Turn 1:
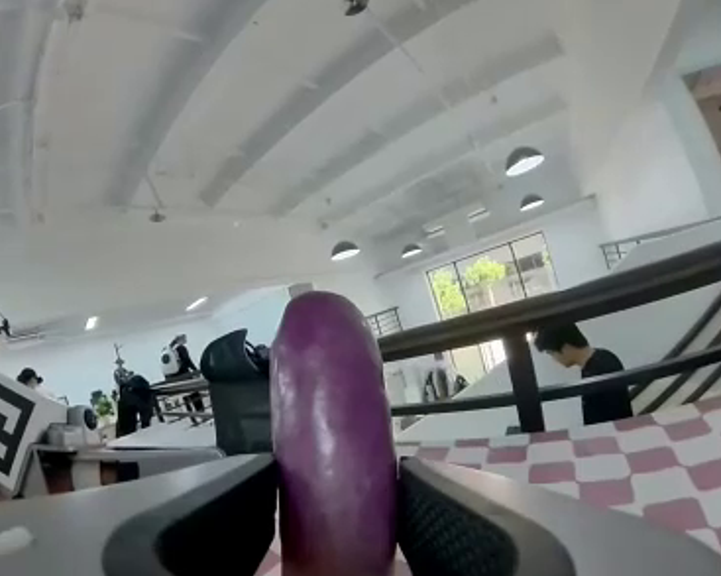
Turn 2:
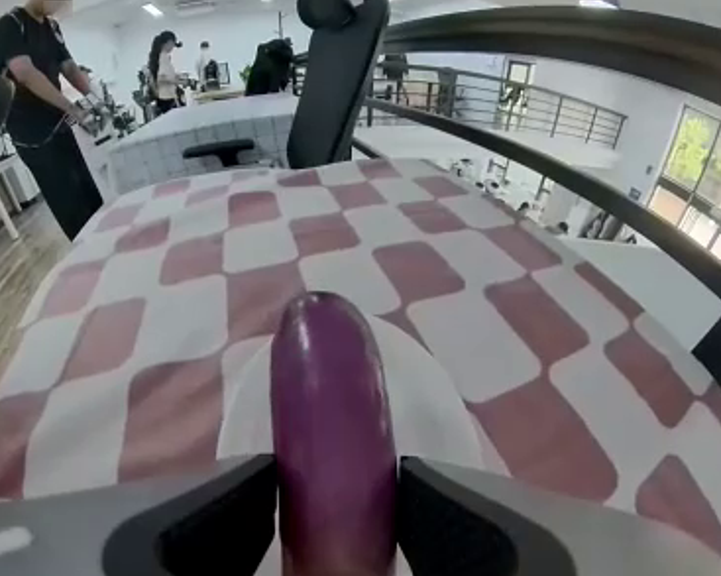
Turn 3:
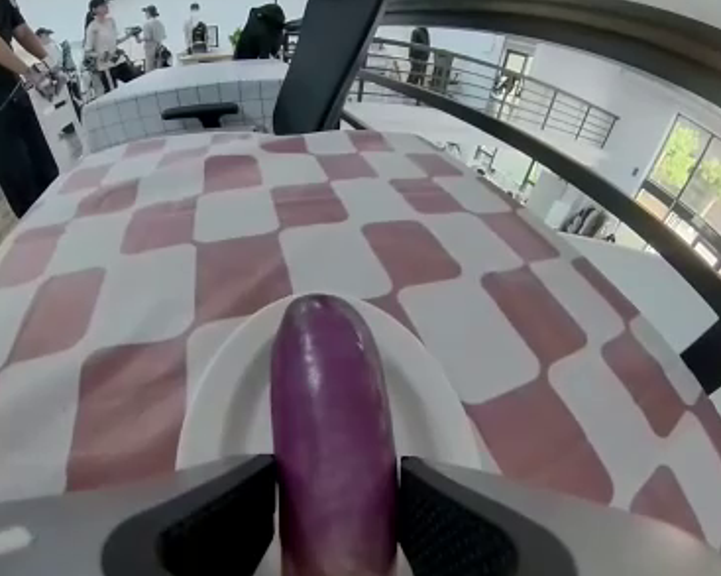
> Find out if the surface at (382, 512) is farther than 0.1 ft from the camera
yes
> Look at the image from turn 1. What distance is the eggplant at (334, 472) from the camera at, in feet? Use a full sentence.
In camera coordinates, the eggplant at (334, 472) has a depth of 0.3 ft.
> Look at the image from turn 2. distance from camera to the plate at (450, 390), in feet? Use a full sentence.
The image puts the plate at (450, 390) at a depth of 0.5 ft.
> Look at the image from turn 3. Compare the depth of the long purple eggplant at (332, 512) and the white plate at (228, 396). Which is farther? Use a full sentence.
Of the long purple eggplant at (332, 512) and the white plate at (228, 396), the more distant from the viewpoint is the white plate.
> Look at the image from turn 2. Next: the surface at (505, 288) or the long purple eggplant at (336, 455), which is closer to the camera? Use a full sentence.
Comparing how far the surface at (505, 288) and the long purple eggplant at (336, 455) are from the camera, the nearer is the long purple eggplant at (336, 455).
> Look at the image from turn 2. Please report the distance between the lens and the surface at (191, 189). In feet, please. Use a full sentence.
Seen from the camera, the surface at (191, 189) lies at a depth of 1.4 ft.
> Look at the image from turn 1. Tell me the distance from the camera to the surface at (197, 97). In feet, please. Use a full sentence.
From the lens, the surface at (197, 97) is about 8.0 ft away.
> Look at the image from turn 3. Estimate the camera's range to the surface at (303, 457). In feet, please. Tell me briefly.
The scene depth at the surface at (303, 457) is 0.3 ft.
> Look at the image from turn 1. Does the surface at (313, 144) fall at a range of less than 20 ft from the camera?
yes
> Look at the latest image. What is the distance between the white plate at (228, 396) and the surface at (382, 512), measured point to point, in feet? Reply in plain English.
Straight-line distance, the white plate at (228, 396) to the surface at (382, 512): 0.3 ft.
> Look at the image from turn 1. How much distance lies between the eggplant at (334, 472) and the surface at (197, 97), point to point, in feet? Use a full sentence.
Measured in 3D, the distance from the eggplant at (334, 472) to the surface at (197, 97) is 11.3 ft.
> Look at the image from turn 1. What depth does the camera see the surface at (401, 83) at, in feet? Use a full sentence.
In camera coordinates, the surface at (401, 83) has a depth of 11.5 ft.
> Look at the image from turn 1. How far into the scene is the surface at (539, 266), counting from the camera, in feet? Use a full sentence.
Along the camera's viewing axis, the surface at (539, 266) is 18.4 ft out.
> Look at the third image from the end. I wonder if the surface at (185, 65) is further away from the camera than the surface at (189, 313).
no
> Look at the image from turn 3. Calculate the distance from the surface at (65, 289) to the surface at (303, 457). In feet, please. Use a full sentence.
The actual distance between the surface at (65, 289) and the surface at (303, 457) is close to 0.7 ft.
